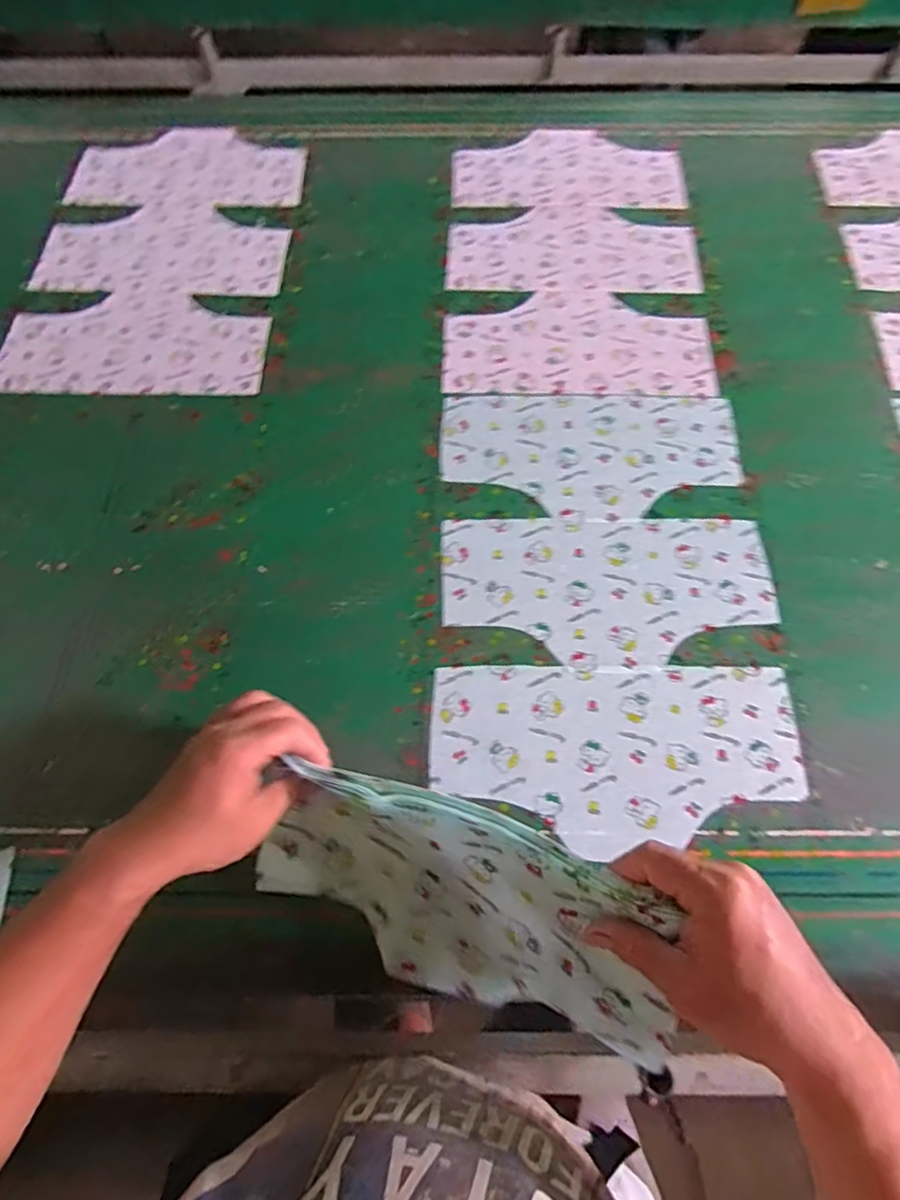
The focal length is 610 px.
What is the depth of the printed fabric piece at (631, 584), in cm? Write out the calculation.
Edge pixels: (441, 592), (775, 592)
Actual size ~ 33.2 cm
Size in the image = 775 - 441 = 334 px
Distance = focal length * actual size / size in the image = 610 * 33.2 / 334 = 60.6 cm
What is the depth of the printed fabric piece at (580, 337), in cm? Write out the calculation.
Edge pixels: (442, 341), (711, 344)
Actual size ~ 32.6 cm
Size in the image = sqrt((711 - 442)**2 + (344 - 341)**2) = 269 px
Distance = focal length * actual size / size in the image = 610 * 32.6 / 269 = 73.9 cm
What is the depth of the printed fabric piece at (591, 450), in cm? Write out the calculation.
Edge pixels: (439, 458), (739, 458)
Actual size ~ 33.1 cm
Size in the image = 739 - 439 = 300 px
Distance = focal length * actual size / size in the image = 610 * 33.1 / 300 = 67.3 cm
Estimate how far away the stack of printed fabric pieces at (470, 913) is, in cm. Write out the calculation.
Edge pixels: (256, 858), (675, 1017)
Actual size ~ 32.6 cm
Size in the image = sqrt((675 - 256)**2 + (1017 - 858)**2) = 448 px
Distance = focal length * actual size / size in the image = 610 * 32.6 / 448 = 44.4 cm
